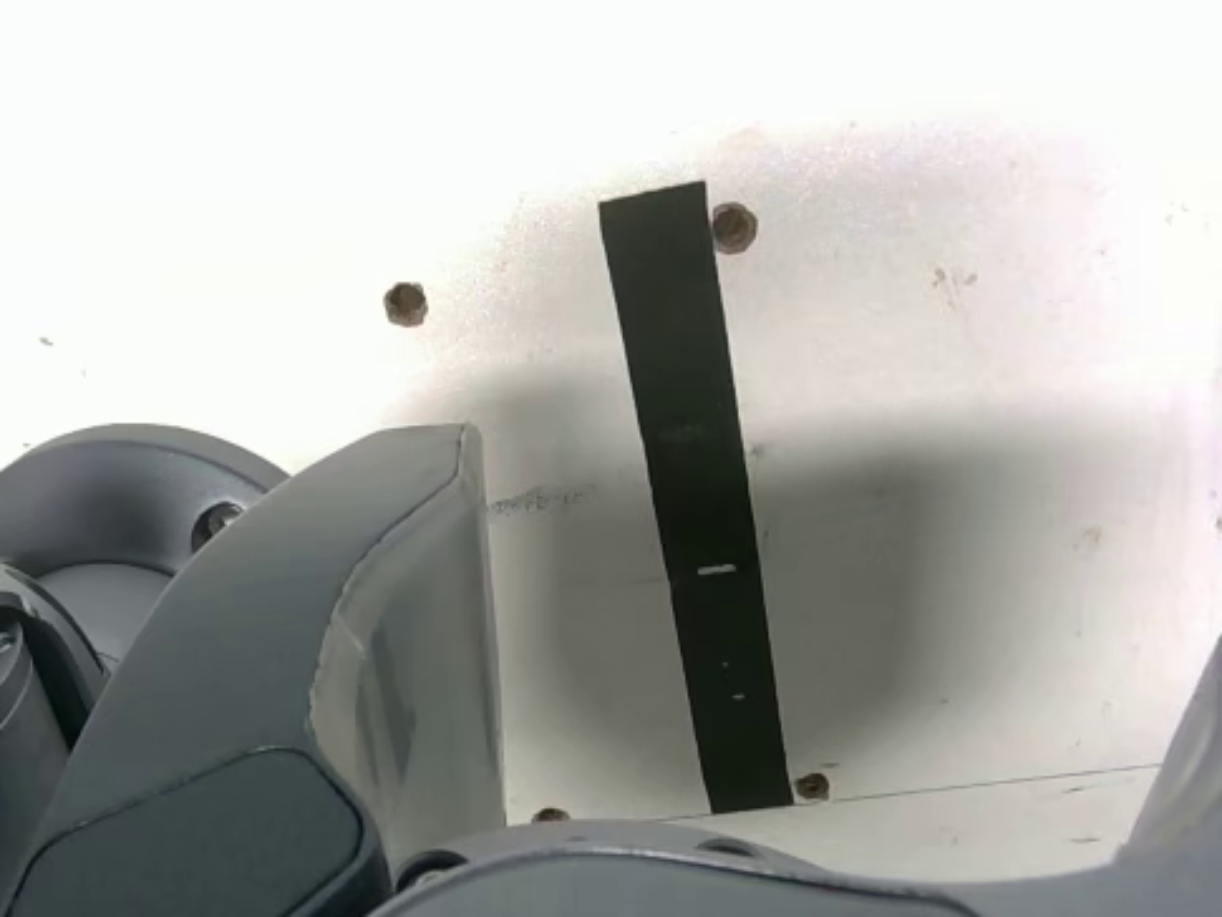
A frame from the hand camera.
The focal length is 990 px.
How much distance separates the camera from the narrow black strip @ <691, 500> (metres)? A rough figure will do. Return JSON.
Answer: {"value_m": 0.21}
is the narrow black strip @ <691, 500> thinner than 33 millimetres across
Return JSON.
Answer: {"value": true}
